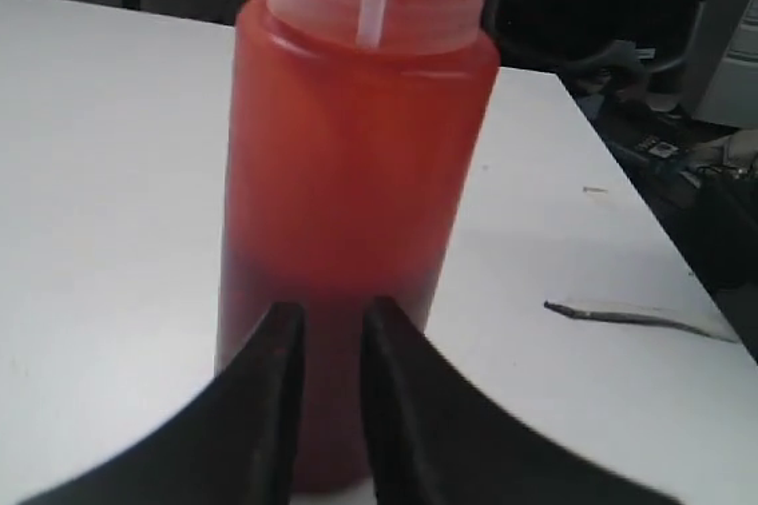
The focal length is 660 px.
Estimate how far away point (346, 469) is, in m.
0.215
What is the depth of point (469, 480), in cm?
6.5
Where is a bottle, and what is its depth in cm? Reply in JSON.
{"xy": [357, 162], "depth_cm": 15.3}
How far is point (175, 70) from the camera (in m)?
0.484
